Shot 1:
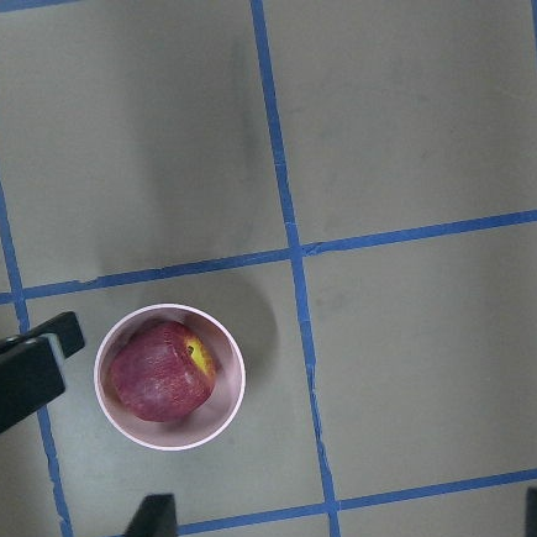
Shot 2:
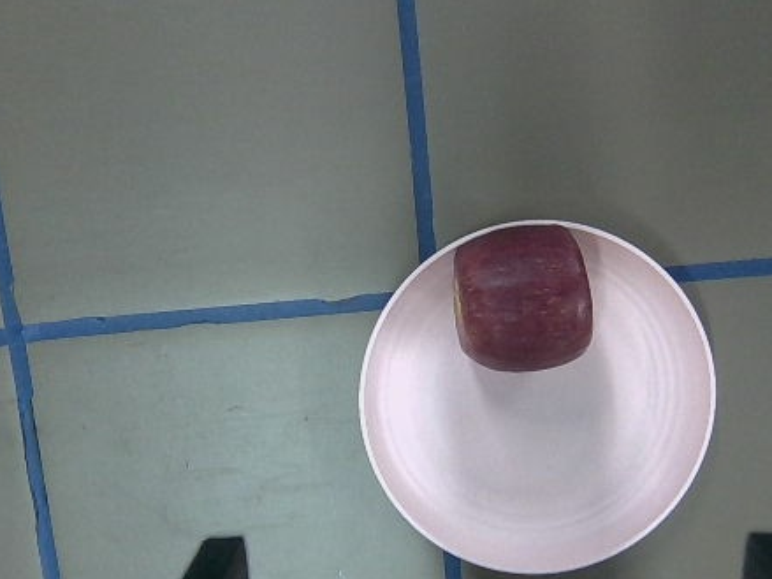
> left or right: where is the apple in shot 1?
left
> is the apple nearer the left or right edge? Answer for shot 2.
right
